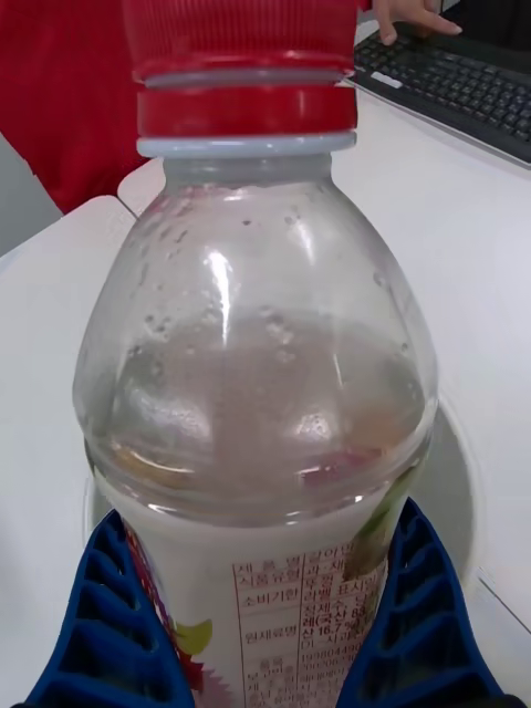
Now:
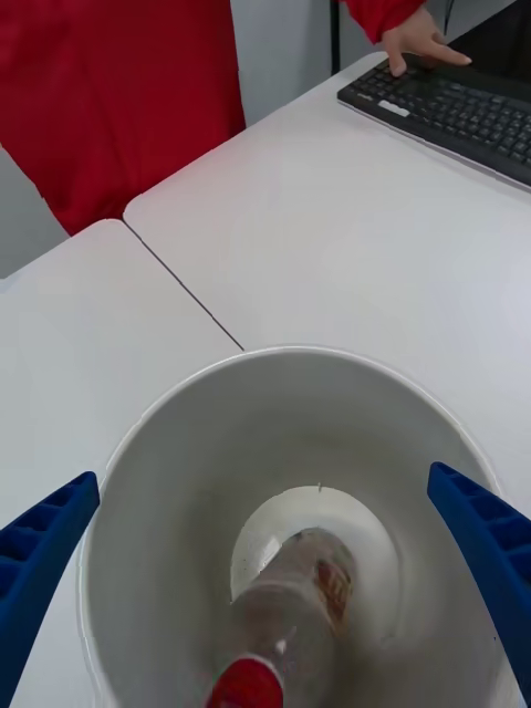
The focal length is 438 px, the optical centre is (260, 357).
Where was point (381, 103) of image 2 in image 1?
[373, 74]
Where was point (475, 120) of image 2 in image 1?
[466, 90]
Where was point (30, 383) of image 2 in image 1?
[30, 358]
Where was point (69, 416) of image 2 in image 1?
[68, 389]
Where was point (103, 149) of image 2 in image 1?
[95, 125]
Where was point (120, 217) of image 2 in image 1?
[114, 194]
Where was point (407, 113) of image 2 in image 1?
[400, 84]
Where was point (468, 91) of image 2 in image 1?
[461, 61]
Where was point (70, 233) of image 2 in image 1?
[63, 212]
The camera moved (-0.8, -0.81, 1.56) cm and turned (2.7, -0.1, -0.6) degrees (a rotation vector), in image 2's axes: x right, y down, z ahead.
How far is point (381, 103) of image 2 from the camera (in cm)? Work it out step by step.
Same point in image 1: (373, 74)
Lens distortion: too large to triangulate
Depth by eye ~ 73.7 cm
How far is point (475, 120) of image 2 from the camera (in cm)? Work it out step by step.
Same point in image 1: (466, 90)
Lens distortion: too large to triangulate
Depth by eye ~ 65.8 cm
